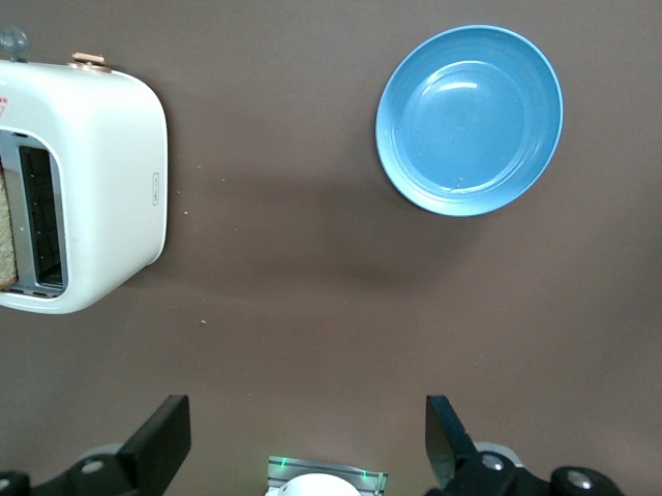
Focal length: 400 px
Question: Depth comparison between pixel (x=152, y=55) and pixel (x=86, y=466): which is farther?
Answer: pixel (x=152, y=55)

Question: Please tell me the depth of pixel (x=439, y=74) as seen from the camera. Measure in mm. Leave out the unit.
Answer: 432

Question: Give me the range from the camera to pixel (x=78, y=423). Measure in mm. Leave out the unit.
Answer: 643

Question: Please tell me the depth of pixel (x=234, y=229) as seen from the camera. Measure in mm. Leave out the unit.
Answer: 513

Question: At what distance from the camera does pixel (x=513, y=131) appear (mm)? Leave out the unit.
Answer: 447

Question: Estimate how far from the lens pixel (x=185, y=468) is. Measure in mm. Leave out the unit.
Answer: 669

